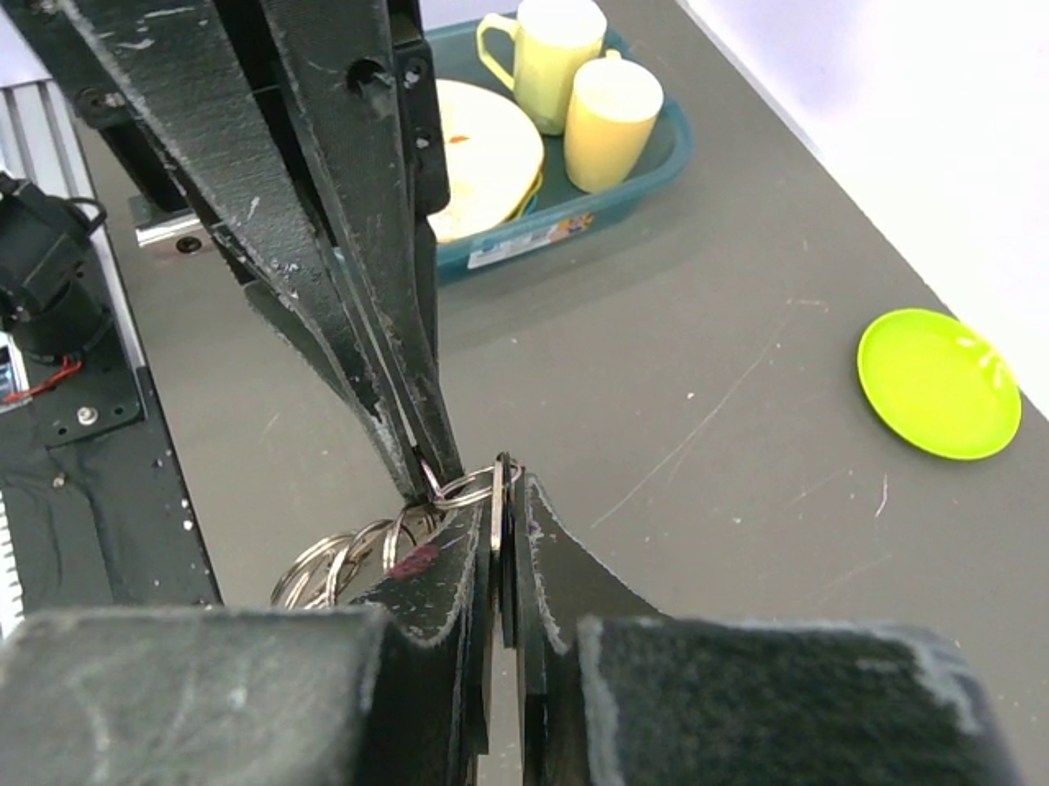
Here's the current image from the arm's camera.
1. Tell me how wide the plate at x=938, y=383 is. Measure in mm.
~152mm.
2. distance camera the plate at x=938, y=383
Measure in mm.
~587mm.
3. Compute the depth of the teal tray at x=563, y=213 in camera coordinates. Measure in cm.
~53.4cm.
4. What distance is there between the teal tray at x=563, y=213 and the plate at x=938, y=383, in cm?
~38.0cm.
